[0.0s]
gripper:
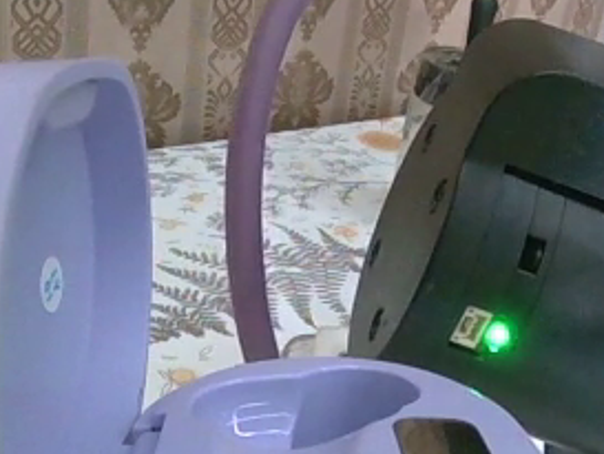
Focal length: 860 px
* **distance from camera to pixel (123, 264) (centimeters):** 9.8
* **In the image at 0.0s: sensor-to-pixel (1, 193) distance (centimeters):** 4.9
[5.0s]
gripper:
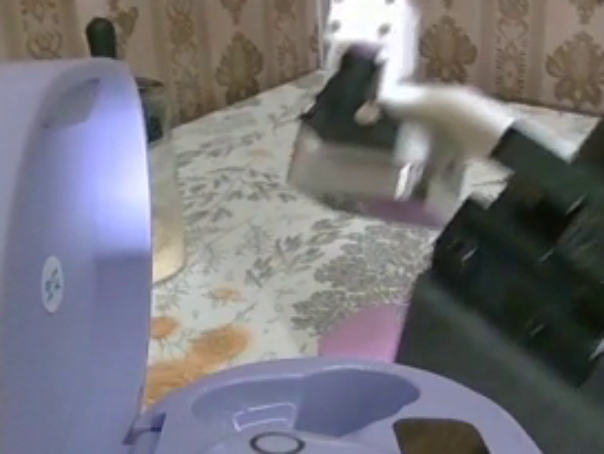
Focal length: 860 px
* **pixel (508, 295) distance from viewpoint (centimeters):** 17.9
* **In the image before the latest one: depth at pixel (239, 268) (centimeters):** 16.2
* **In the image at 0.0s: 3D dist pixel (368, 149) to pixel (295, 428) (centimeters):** 57.6
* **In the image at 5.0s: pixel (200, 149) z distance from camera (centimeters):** 71.0
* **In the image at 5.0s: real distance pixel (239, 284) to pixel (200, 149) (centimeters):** 23.4
